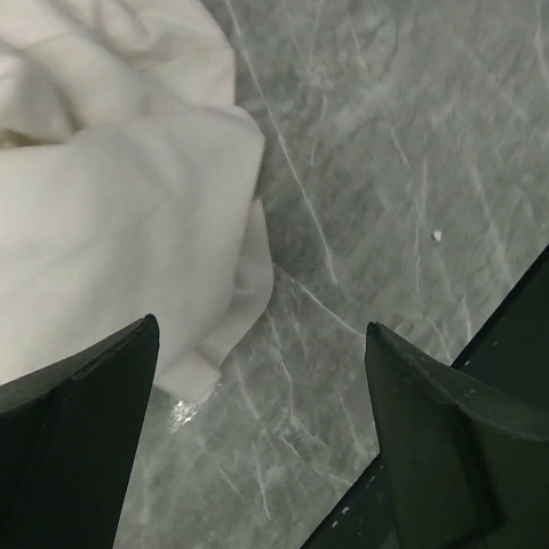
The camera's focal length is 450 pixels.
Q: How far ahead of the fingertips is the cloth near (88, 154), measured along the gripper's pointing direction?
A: Around 0.078 metres
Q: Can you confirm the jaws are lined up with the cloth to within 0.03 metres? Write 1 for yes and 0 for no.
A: 0
